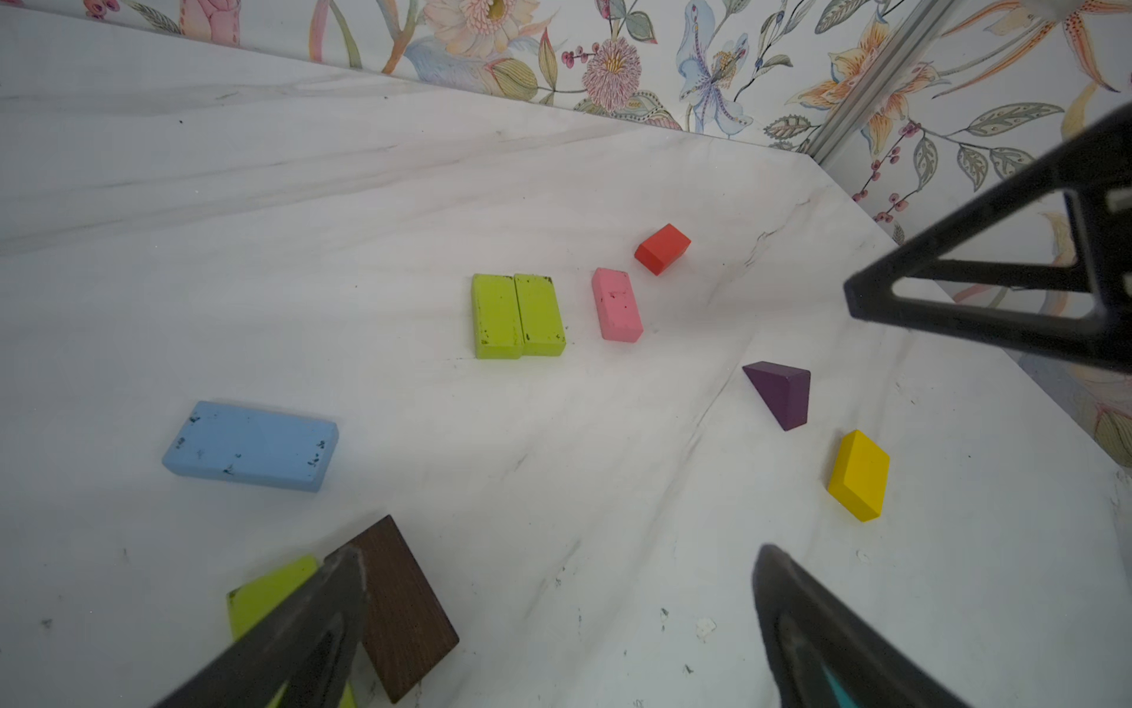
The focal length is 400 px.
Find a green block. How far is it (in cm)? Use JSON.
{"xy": [544, 335], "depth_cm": 27.3}
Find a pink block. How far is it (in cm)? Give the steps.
Location: (619, 315)
Edge pixels: (609, 269), (624, 341)
Size in pixels = √((624 − 609)² + (341 − 269)²) = 74 px
True size ≈ 6.2 cm
Depth = focal length × true size ÷ size in pixels = 400 × 6.2 ÷ 74 = 33.5 cm
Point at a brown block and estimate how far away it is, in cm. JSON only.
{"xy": [410, 638], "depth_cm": 16.1}
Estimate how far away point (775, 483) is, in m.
0.28
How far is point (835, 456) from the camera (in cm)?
31.4
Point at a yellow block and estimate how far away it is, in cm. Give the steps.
Location: (858, 480)
Edge pixels: (834, 468), (885, 483)
Size in pixels = √((885 − 834)² + (483 − 468)²) = 53 px
True size ≈ 3.9 cm
Depth = focal length × true size ÷ size in pixels = 400 × 3.9 ÷ 53 = 29.4 cm
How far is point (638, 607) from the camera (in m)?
0.21
